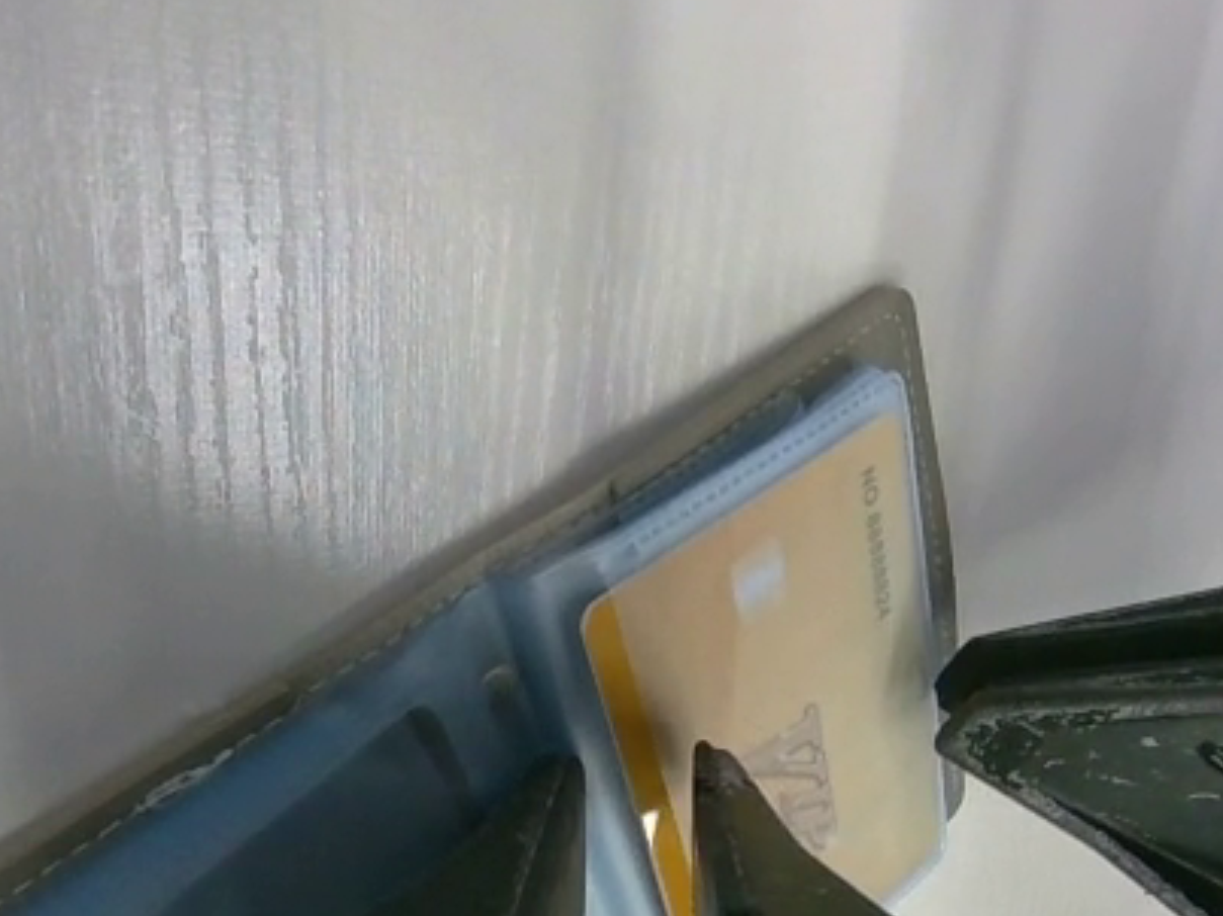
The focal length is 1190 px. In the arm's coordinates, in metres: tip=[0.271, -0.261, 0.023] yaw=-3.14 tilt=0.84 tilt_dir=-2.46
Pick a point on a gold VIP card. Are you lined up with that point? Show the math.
Gold VIP card: at (769, 641)
Spot straight below the gripper: (625, 774)
Offset right in the picture ≈ 0.025 m
Offset up in the picture ≈ 0.012 m
Picture right, in the arm's axes = (cos(yaw), sin(yaw)) = (cos(-3.14), sin(-3.14)) = (-1.000, -0.002)
Picture up, in the arm's axes = (-sin(yaw), cos(yaw)) = (0.002, -1.000)
Move = offset right × picture right + offset up × picture up = 0.025 × (-1.000, -0.002) + 0.012 × (0.002, -1.000) = (-0.025, -0.012) m
Target = tip + move = (0.271, -0.261) + (-0.025, -0.012) = (0.246, -0.273) m
Distance to move = √((-0.025)² + (-0.012)²) = 0.028 m
Lined up (within 0.02 m)? 0.028 ≥ 0.02, so no
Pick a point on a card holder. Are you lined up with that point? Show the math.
Card holder: at (311, 805)
Spot straight below the gripper: (625, 774)
Offset right in the picture ≈ -0.041 m
Offset up in the picture ≈ 0.010 m (measured parallel to the ground, though from here the point appears below the landing spot)
Picture right, in the arm's axes = (cos(yaw), sin(yaw)) = (cos(-3.14), sin(-3.14)) = (-1.000, -0.002)
Picture up, in the arm's axes = (-sin(yaw), cos(yaw)) = (0.002, -1.000)
Move = offset right × picture right + offset up × picture up = -0.041 × (-1.000, -0.002) + 0.010 × (0.002, -1.000) = (0.041, -0.010) m
Target = tip + move = (0.271, -0.261) + (0.041, -0.010) = (0.312, -0.271) m
Distance to move = √(0.041² + (-0.010)²) = 0.042 m
Lined up (within 0.02 m)? 0.042 ≥ 0.02, so no
